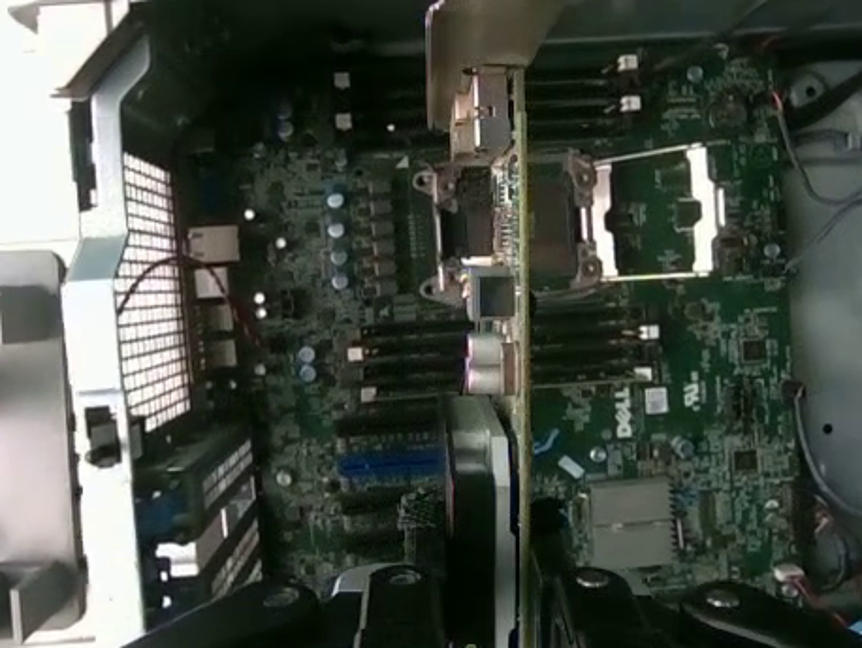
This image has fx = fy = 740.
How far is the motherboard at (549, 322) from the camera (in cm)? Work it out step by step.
Physical size ≈ 30.1 cm
Endpoints: (205, 334), (786, 314)
Apparent size = sqrt((786 - 205)^2 + (334 - 314)^2) = 581 px
Depth = focal length * physical size / apparent size = 740 * 30.1 / 581 = 38.3 cm
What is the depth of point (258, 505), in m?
0.38
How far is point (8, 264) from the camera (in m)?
0.40
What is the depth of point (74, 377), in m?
0.23
